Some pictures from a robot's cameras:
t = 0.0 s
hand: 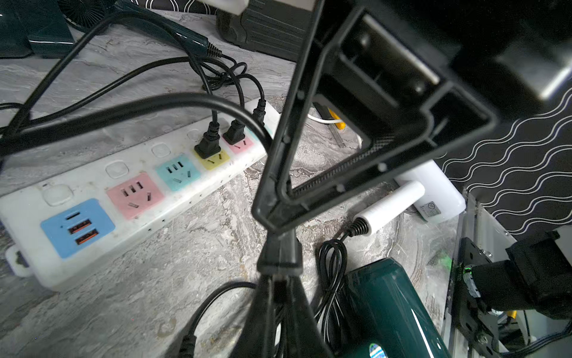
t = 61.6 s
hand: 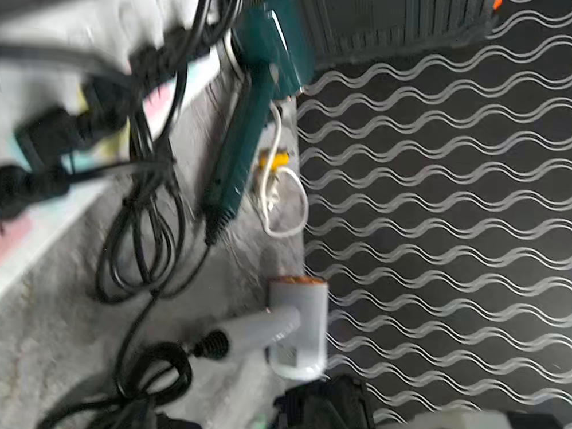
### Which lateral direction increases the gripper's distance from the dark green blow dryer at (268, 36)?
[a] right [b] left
b

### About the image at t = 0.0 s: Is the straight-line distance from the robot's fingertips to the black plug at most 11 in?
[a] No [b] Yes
b

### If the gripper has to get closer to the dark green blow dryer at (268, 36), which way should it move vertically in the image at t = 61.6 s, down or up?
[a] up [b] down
a

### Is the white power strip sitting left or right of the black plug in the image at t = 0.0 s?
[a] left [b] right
a

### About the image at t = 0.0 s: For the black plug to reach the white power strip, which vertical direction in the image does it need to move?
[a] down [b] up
a

